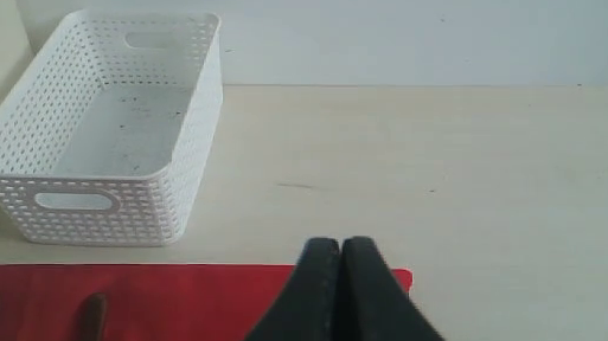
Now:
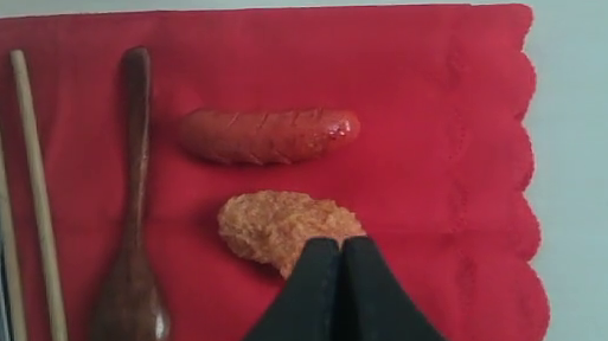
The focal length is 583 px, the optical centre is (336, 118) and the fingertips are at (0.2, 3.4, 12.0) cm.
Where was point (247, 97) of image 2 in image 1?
[186, 337]
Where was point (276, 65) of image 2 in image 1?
[214, 310]
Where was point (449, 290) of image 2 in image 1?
out of view
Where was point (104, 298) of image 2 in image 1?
out of view
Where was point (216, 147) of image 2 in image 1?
out of view
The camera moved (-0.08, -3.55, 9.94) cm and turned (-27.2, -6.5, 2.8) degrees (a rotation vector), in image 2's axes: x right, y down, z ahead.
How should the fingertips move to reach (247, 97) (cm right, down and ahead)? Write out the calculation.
In image 1: (186, 337)
Lens distortion: small
Without the rotation = (186, 337) rotated by (27.2, 6.5, -2.8) degrees = (266, 54)
Disparity in y = 54 - 97 = -43 px
Pixels from centre = 54 - 118 = -64 px
Depth = (focal length * move down - pixels from centre * move ahead) / disparity = (583 * (-3.55) - (-64) * 9.94) / (-43) = (-2069.65 - (-636.16)) / (-43) = -1433.49 / (-43) = 33.3 cm
Right of the camera = (x - centre x) * depth / focal length = (247 - 336) * 33.3 / 583 = -5.1 cm
Down from the camera = (y - centre y) * depth / focal length = (97 - 118) * 33.3 / 583 = -1.2 cm
From the fingertips = (right, down, depth) - fingertips = (-5.1, -1.2, 33.3) - (0.2, 3.4, 12.0) = (-5.3, -4.6, 21.3) cm
Between the fingers? no
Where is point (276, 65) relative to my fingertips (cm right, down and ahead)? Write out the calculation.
In image 1: (214, 310)
Lens distortion: small
Without the rotation = (214, 310) rotated by (27.2, 6.5, -2.8) degrees = (289, 29)
Disparity in y = 29 - 65 = -36 px
Pixels from centre = 29 - 118 = -89 px
Depth = (focal length * move down - pixels from centre * move ahead) / disparity = (583 * (-3.55) - (-89) * 9.94) / (-36) = (-2069.65 - (-884.66)) / (-36) = -1184.99 / (-36) = 32.9 cm
Right of the camera = (x - centre x) * depth / focal length = (276 - 336) * 32.9 / 583 = -3.4 cm
Down from the camera = (y - centre y) * depth / focal length = (65 - 118) * 32.9 / 583 = -3.0 cm
From the fingertips = (right, down, depth) - fingertips = (-3.4, -3.0, 32.9) - (0.2, 3.4, 12.0) = (-3.6, -6.4, 20.9) cm
Between the fingers? no
